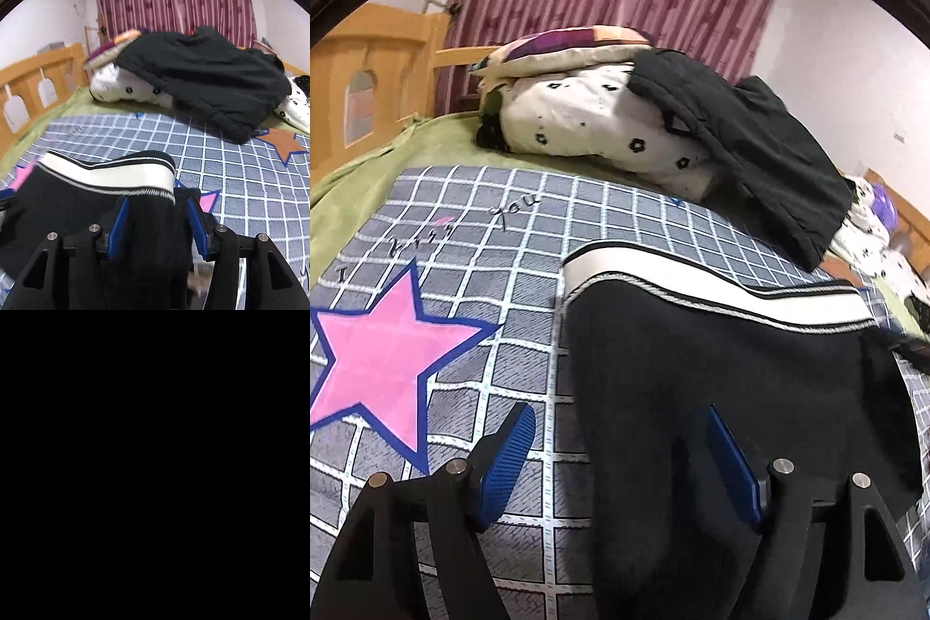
Does the white dotted quilt seen at (586, 128) sit beyond the 83 centimetres mark from the camera? Answer yes or no.
No
Roughly how much farther back than pixel (779, 306) is pixel (795, 227)? In centimeters, please.
19.2 centimetres
Ranking pixel (661, 415) and the grey checked blanket seen at (509, 249) by distance from the camera, which comes out farther?
The grey checked blanket seen at (509, 249)
If I drew a straight line from the grey checked blanket seen at (509, 249) to the white dotted quilt seen at (586, 128), how long would it be? In centimeters, please.
27.3 centimetres
Which has the larger depth value, pixel (790, 375) or pixel (725, 517)?
Pixel (790, 375)
For my depth test, please say which of pixel (552, 285) and pixel (740, 489) is the farther object.
Pixel (552, 285)
What is the Euclidean distance between pixel (740, 489) and pixel (661, 415)? In centimeters, please.
6.7 centimetres
